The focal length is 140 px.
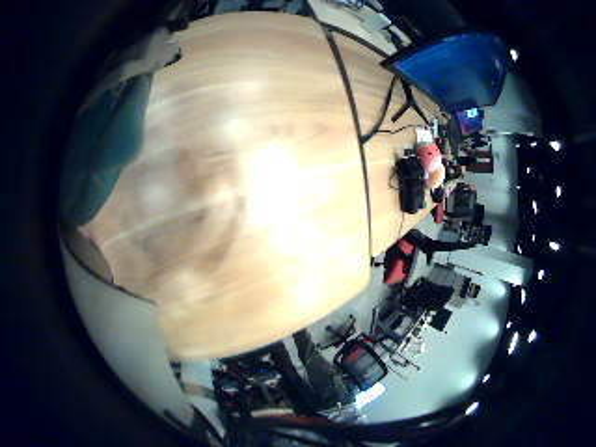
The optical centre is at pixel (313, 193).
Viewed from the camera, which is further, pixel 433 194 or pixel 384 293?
pixel 384 293

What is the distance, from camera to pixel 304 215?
22.4cm

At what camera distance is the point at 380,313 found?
198.3 cm

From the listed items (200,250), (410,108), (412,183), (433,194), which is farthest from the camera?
(433,194)

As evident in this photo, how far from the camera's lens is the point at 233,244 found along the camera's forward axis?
178mm

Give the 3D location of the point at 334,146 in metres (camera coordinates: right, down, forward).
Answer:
(0.041, -0.102, 0.234)

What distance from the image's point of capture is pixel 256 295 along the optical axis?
0.654ft

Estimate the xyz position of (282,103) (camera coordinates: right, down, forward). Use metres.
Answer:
(-0.045, -0.155, 0.183)

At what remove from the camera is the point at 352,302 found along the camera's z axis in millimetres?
1486

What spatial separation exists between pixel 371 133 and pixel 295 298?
426mm

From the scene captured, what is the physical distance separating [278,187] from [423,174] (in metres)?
0.51

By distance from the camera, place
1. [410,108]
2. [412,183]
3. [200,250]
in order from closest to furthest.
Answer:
[200,250]
[412,183]
[410,108]

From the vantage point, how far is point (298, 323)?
24.8cm

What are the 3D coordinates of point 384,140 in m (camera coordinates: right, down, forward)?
(0.221, -0.190, 0.367)

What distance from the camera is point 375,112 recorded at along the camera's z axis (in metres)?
0.34

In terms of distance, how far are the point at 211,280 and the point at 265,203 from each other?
146mm

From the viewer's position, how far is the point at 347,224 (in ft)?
0.88

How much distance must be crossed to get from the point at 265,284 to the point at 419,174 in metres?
0.54

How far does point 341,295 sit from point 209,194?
1.111ft

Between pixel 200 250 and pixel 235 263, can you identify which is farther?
pixel 235 263

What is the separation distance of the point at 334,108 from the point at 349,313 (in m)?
2.12

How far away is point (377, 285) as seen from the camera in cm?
169.3

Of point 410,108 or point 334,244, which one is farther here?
point 410,108
